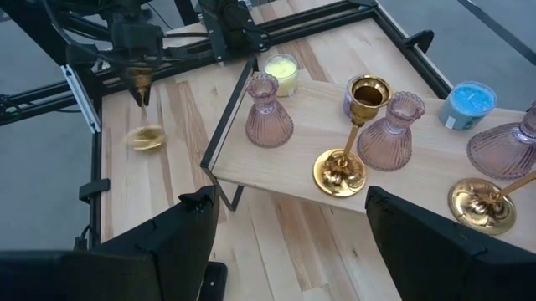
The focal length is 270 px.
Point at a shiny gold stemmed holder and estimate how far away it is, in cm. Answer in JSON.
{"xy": [339, 172], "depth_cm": 34.3}
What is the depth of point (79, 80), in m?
0.612
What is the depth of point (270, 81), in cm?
32.6
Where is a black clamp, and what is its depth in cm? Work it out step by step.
Pixel: (97, 186)
Edges: (79, 199), (107, 179)
Size in pixels = sqrt((107 - 79)^2 + (199 - 179)^2) = 34 px
Real size: about 6.6 cm
Distance from the camera = focal length * real size / size in pixels = 270 * 6.6 / 34 = 52.4 cm
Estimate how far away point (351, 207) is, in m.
0.330
